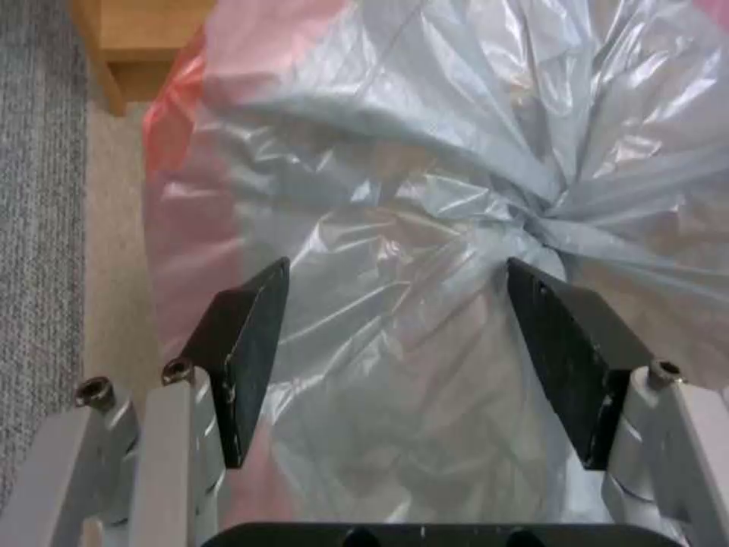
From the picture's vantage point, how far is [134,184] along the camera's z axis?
16.31 inches

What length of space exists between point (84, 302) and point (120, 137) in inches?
5.97

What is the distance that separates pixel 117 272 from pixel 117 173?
0.092 metres

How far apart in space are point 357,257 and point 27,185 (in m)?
0.436

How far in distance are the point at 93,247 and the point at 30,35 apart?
23.3cm

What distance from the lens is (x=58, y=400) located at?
0.339m

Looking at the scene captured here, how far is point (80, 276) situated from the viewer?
0.373 meters

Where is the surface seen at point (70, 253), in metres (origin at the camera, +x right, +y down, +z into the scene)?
(-0.302, -0.016, 0.379)

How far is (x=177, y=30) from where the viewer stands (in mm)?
405

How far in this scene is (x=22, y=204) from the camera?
1.260 ft

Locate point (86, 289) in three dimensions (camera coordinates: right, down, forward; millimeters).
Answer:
(-279, 11, 370)

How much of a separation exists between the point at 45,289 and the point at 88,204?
0.077 m

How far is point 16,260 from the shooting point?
36.7 centimetres

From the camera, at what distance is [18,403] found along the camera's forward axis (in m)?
0.332

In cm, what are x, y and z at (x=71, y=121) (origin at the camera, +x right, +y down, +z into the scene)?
(-33.5, -13.0, 42.2)

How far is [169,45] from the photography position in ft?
1.302

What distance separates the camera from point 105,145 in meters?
0.421

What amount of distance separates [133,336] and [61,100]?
23.9cm
